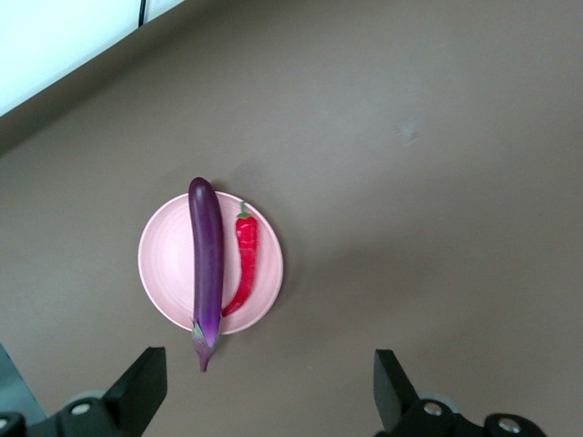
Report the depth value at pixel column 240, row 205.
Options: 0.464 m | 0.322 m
0.464 m
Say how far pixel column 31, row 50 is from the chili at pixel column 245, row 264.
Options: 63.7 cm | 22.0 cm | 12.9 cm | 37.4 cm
37.4 cm
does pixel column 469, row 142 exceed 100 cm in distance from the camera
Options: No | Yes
No
